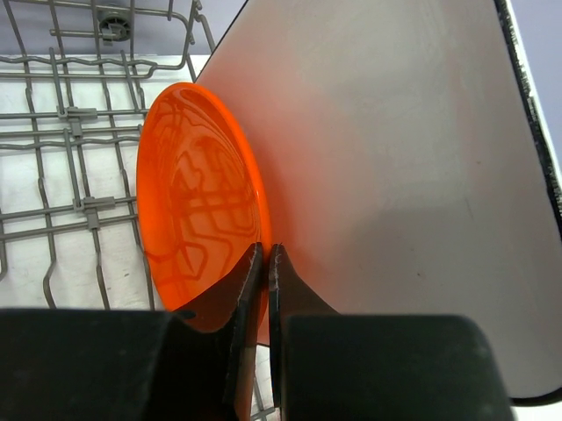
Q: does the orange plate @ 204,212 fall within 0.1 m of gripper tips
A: Yes
